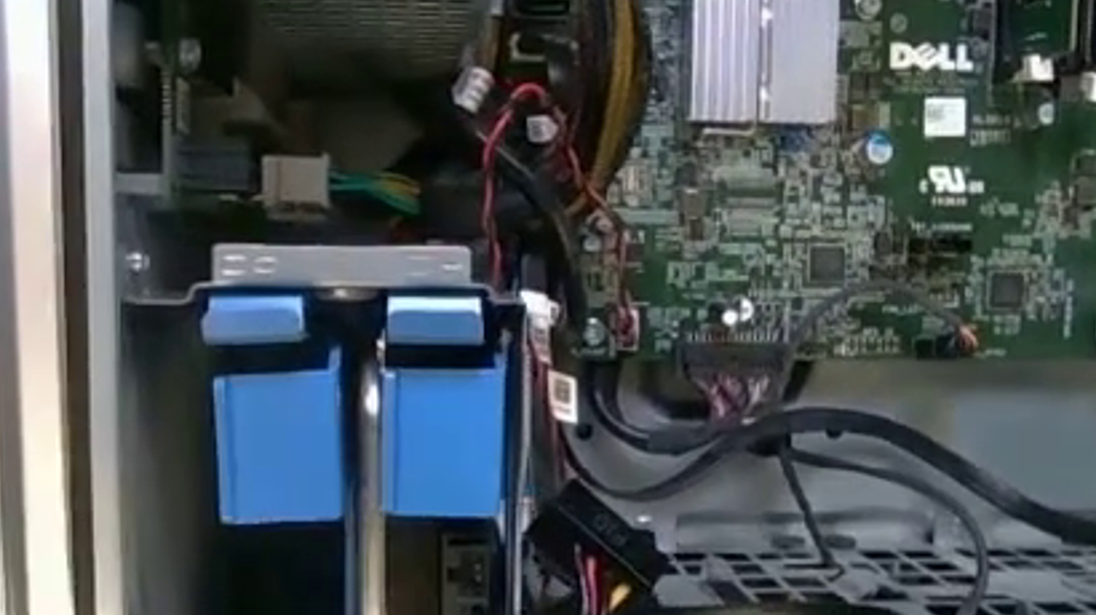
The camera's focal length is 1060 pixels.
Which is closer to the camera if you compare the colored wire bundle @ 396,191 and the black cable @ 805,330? the colored wire bundle
